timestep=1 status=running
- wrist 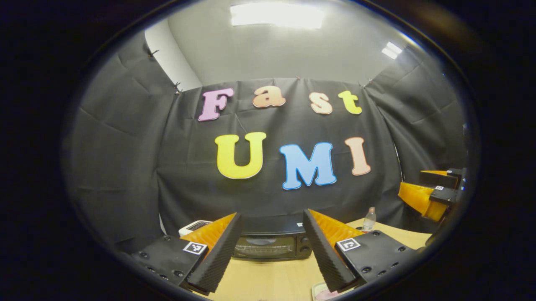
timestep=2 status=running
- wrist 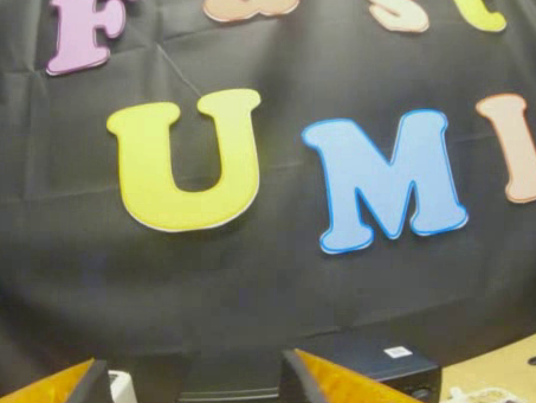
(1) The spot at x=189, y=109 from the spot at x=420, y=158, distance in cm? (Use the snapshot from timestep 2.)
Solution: 55.4 centimeters
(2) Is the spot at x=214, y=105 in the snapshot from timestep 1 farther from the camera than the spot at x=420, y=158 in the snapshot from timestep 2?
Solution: yes
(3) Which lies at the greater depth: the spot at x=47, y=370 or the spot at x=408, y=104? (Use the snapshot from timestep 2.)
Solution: the spot at x=408, y=104
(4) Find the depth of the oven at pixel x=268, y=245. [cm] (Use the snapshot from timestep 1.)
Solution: 41.7 centimeters
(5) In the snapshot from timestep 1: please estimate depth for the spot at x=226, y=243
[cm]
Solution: 8.4 centimeters
